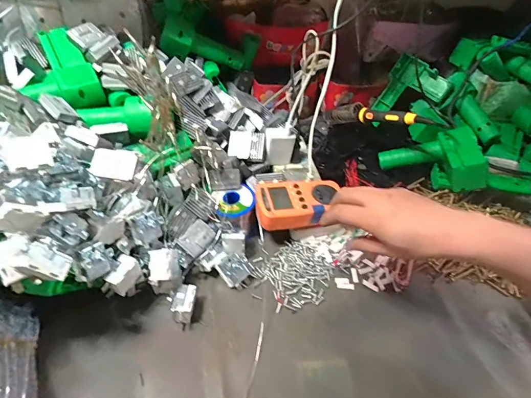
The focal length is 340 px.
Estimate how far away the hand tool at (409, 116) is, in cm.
53.7
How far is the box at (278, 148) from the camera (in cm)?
58.4
